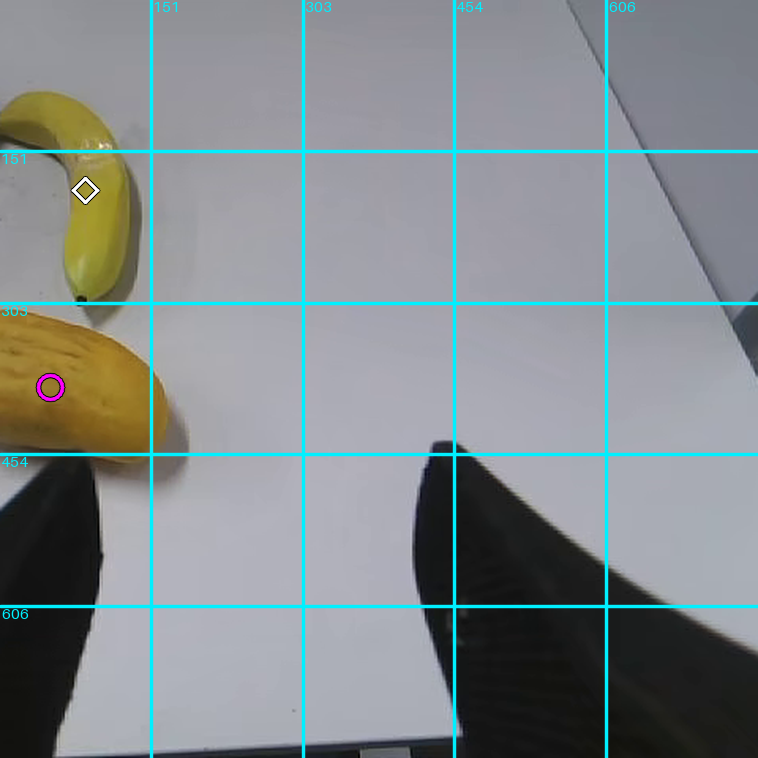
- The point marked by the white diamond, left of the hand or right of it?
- left
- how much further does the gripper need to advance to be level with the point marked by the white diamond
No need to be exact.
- 13 inches
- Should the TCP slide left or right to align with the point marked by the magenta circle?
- left
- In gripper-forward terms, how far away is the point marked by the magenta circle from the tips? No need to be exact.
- 8 inches
